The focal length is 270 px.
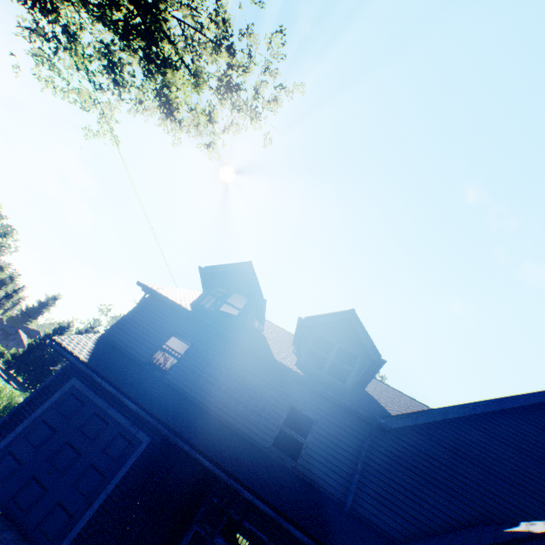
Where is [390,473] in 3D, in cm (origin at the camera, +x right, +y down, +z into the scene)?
(340, 578, 784)

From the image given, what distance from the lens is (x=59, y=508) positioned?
6.91 metres

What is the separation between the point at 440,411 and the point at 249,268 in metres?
8.79

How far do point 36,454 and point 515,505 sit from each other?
13323 mm

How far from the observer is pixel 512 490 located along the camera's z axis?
25.4 feet

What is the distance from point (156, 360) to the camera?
45.0 feet

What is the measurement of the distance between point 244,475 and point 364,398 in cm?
527

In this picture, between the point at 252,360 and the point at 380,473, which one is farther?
the point at 252,360

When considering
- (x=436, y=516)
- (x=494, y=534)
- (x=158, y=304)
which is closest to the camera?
(x=494, y=534)

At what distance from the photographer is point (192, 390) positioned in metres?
9.05

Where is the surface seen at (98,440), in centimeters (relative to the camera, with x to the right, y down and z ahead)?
(-506, 491, 796)

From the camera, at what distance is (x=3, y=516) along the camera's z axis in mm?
6717

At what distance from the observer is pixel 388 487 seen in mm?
7612

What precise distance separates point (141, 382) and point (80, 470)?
253 cm

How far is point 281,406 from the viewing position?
29.1 ft

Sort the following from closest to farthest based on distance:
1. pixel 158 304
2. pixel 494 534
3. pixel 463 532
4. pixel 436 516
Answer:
pixel 494 534 → pixel 463 532 → pixel 436 516 → pixel 158 304

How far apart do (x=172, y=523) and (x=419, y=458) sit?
7.03 meters

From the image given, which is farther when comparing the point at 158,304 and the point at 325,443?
the point at 158,304

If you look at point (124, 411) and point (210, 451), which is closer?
point (210, 451)

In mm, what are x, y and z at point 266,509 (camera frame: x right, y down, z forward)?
(-131, 5247, 6032)

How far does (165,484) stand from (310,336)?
21.2ft

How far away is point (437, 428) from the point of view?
873 centimetres

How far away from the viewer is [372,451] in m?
8.17
